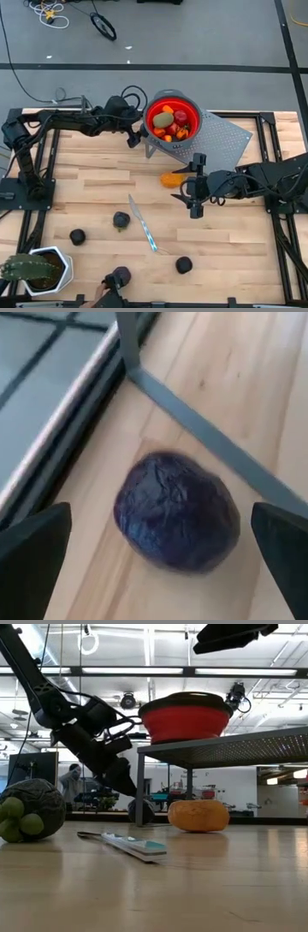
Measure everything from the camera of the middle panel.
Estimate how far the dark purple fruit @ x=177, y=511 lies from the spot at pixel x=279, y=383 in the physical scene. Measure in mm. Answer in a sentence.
The real-world distance between the spot at pixel x=279, y=383 and the dark purple fruit @ x=177, y=511 is approximately 160 millimetres.
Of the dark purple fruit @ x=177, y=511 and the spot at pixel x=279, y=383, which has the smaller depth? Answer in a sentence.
Of the two, the dark purple fruit @ x=177, y=511 and the spot at pixel x=279, y=383, the one nearest the camera is the dark purple fruit @ x=177, y=511.
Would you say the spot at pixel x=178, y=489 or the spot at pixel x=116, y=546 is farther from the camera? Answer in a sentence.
Between the spot at pixel x=178, y=489 and the spot at pixel x=116, y=546, the object deeper in the scene is the spot at pixel x=116, y=546.
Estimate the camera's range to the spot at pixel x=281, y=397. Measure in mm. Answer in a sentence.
As far as I can tell, the spot at pixel x=281, y=397 is 217 millimetres from the camera.
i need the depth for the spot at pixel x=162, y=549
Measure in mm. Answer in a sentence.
The camera's distance to the spot at pixel x=162, y=549 comes out to 121 millimetres.
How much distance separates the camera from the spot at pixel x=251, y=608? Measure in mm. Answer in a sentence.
The z-distance from the camera to the spot at pixel x=251, y=608 is 149 millimetres.
